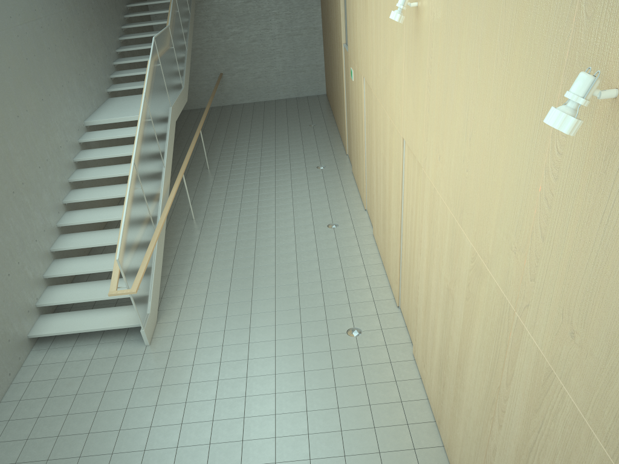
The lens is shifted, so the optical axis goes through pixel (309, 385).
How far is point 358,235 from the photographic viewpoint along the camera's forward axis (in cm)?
816

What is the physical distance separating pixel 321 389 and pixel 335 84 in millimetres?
9887

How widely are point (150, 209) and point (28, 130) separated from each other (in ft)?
6.51

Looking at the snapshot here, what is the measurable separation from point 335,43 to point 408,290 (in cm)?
821

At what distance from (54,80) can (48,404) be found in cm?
553

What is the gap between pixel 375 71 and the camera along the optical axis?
252 inches

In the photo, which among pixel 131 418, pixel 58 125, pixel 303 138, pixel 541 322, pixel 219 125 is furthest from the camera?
pixel 219 125

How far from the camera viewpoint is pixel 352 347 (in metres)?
5.98

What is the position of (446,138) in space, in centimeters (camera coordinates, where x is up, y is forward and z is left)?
(176, 366, -98)

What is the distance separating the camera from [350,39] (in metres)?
8.51

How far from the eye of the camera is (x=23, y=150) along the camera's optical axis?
6.86 m

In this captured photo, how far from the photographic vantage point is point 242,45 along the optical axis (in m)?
14.7

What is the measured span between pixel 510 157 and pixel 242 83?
15247 mm

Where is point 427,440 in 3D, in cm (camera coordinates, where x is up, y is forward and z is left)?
(-52, 480, -110)

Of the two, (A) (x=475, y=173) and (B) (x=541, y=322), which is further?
(A) (x=475, y=173)

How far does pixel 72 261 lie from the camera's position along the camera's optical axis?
7267 millimetres

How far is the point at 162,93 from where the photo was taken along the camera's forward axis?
329 inches

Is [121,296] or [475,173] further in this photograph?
[121,296]

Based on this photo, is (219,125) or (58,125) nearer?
(58,125)

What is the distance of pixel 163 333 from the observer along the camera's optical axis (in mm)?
6566

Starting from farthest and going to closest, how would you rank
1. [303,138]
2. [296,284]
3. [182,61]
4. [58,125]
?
[303,138], [182,61], [58,125], [296,284]

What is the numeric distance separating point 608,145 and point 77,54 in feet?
33.0

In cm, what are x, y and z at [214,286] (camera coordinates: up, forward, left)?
(143, 736, 137)
